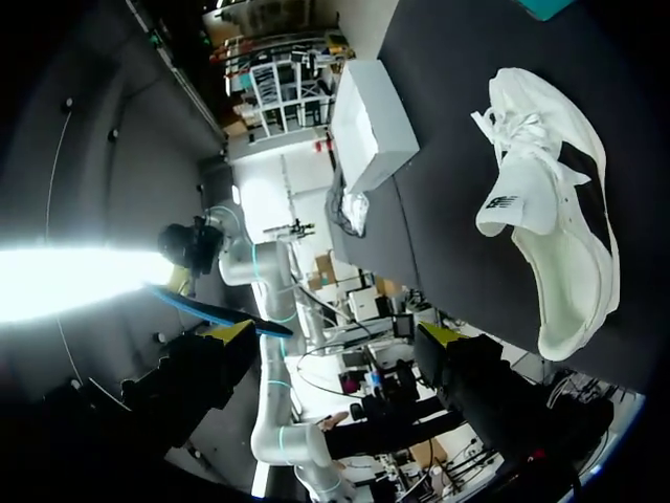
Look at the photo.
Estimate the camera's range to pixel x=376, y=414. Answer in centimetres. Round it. About 193 centimetres
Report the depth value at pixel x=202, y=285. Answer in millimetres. About 3580 millimetres
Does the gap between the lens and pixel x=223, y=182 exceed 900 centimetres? No
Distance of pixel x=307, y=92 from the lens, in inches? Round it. About 139 inches
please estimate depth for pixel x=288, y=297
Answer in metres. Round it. About 0.58 metres
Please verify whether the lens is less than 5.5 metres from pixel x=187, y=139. Yes
